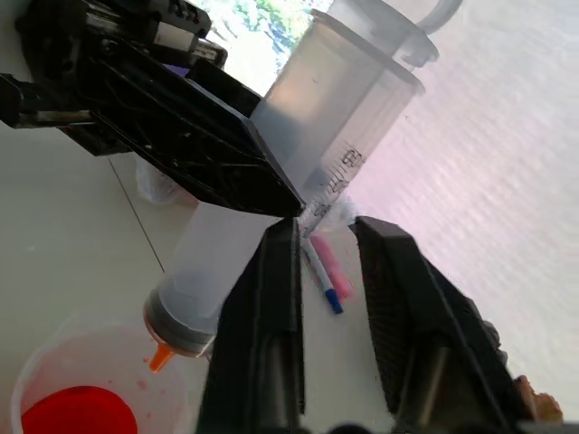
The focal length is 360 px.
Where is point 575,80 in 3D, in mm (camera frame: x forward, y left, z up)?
(567, -471, 219)

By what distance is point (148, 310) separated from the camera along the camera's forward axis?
0.506 feet

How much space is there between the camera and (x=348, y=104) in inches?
4.29

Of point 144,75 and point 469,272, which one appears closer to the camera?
point 144,75

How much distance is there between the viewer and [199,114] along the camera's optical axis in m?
0.105

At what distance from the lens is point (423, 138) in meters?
0.722

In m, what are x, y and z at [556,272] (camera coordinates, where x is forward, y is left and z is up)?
(0.591, -0.460, -0.097)

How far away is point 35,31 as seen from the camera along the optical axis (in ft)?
0.336

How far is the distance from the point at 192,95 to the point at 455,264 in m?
0.720

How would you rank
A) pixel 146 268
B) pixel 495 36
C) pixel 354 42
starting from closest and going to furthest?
pixel 354 42 < pixel 146 268 < pixel 495 36

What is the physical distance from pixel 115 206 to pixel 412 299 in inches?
15.89

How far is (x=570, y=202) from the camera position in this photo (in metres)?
0.575

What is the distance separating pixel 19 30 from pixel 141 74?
0.037 m

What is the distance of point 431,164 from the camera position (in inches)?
28.13

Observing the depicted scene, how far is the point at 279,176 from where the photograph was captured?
4.14 inches

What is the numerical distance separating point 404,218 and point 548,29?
0.405 meters

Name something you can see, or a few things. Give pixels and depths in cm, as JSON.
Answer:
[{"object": "marker pen", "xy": [323, 279], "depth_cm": 48.1}, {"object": "dark seal", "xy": [172, 327], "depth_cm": 14.8}]

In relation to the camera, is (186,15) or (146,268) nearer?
(186,15)
